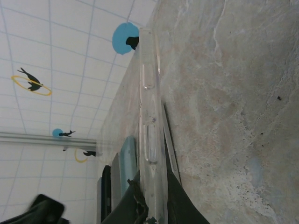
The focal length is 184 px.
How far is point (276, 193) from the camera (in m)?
0.11
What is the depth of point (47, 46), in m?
0.43
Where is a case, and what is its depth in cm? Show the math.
Pixel: (149, 117)
Edge pixels: (139, 127), (161, 125)
Size in pixels = sqrt((161 - 139)**2 + (127 - 125)**2) = 22 px
Actual size ~ 1.2 cm
Depth = focal length * actual size / size in pixels = 184 * 1.2 / 22 = 10.0 cm
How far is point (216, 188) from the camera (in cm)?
15.3
